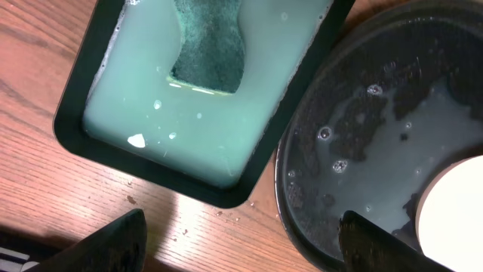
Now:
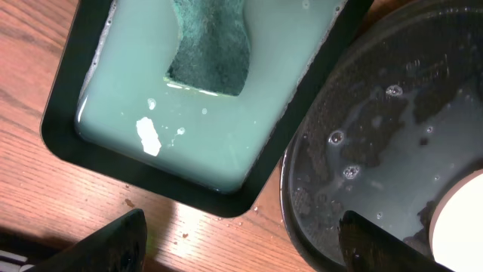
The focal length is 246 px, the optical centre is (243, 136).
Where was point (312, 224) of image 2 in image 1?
[305, 218]
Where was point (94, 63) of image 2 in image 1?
[103, 66]
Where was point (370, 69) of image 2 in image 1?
[352, 71]
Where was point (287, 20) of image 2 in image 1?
[277, 27]
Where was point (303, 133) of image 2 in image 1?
[294, 129]
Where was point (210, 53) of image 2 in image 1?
[210, 54]
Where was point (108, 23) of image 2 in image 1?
[116, 29]
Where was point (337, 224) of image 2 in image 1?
[332, 219]
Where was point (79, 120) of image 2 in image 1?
[87, 118]
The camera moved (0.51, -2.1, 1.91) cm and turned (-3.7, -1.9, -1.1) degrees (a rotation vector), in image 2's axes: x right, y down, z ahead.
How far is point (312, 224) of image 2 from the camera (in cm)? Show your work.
Same point in image 1: (305, 218)
Lens distortion: small
With the camera's turn undone = (305, 218) rotated by (3.7, 1.9, 1.1) degrees = (311, 203)
Shift in y = 203 - 224 = -21 px
Pixels from centre = 203 - 136 = 67 px
Depth = (focal length * move down - pixels from centre * move ahead) / shift = (246 * (-2.1) - 67 * 1.91) / (-21) = (-516.6 - 127.97) / (-21) = -644.57 / (-21) = 30.7 cm
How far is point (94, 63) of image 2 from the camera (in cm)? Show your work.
Same point in image 1: (103, 66)
Lens distortion: small
With the camera's turn undone = (103, 66) rotated by (3.7, 1.9, 1.1) degrees = (112, 47)
Shift in x = 112 - 94 = 18 px
Pixels from centre = 112 - 243 = -131 px
Depth = (focal length * move right - pixels from centre * move ahead) / shift = (246 * 0.51 - (-131) * 1.91) / 18 = (125.46 - (-250.21)) / 18 = 375.67 / 18 = 20.9 cm
